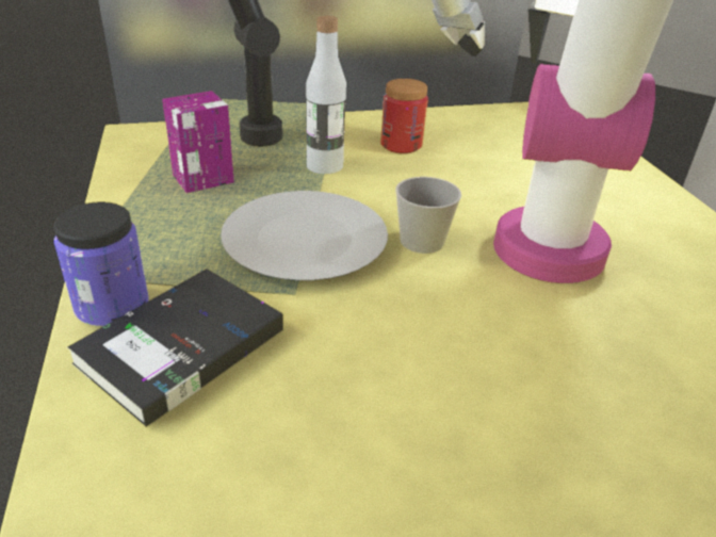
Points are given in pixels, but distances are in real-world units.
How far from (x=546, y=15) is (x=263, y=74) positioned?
472 millimetres

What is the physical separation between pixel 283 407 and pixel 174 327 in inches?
5.89

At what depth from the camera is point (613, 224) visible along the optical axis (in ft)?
3.026

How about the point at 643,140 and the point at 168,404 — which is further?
the point at 643,140

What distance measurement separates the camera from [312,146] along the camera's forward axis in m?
0.991

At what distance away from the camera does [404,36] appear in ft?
4.724

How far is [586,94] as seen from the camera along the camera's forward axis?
2.211ft

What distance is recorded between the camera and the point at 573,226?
782mm

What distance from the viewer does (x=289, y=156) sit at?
1059 millimetres

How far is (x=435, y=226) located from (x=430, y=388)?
0.242 meters

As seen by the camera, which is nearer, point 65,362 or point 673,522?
point 673,522

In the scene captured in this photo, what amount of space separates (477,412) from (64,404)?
15.72 inches

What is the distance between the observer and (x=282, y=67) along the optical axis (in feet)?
4.648

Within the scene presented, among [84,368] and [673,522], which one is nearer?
[673,522]

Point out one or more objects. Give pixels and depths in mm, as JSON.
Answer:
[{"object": "jar", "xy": [404, 115], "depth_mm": 1041}, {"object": "plate", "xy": [304, 234], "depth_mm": 853}, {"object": "book", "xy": [175, 344], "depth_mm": 636}]

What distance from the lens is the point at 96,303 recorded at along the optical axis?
664mm

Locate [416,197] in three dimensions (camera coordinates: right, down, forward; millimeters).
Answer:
(78, -96, 862)

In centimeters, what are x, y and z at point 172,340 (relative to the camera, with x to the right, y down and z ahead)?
(-19.1, 7.4, 64.1)
